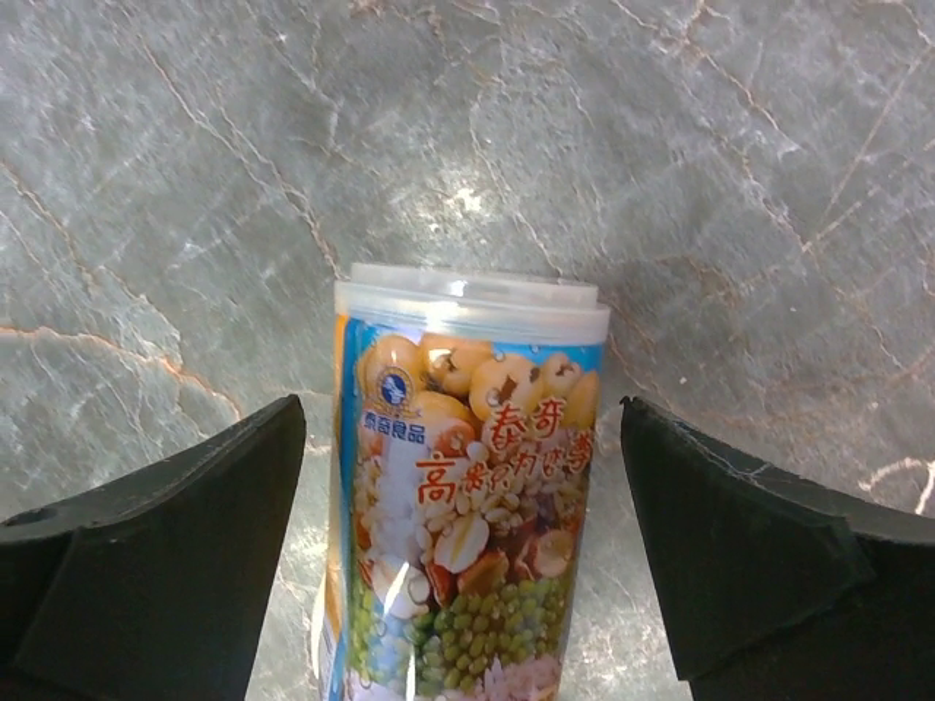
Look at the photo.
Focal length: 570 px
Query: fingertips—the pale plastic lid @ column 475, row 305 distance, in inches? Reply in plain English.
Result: The pale plastic lid @ column 475, row 305 sits 1.8in from the gripper's fingertips.
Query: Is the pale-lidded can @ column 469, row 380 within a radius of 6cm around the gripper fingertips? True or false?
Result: true
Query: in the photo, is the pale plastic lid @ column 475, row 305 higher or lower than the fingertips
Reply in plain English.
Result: In the photo, the pale plastic lid @ column 475, row 305 appears higher than the fingertips.
